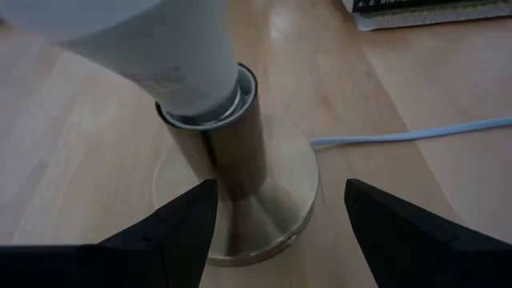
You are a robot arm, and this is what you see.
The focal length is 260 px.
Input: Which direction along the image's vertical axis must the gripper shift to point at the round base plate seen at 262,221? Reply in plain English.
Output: Shift down.
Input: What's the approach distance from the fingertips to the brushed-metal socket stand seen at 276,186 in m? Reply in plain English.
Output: Around 0.038 metres to go.
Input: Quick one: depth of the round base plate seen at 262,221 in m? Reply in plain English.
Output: The camera is 0.140 metres from the round base plate seen at 262,221.
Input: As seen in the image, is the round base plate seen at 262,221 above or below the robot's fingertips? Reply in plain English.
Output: The round base plate seen at 262,221 appears below the robot's fingertips in the image.
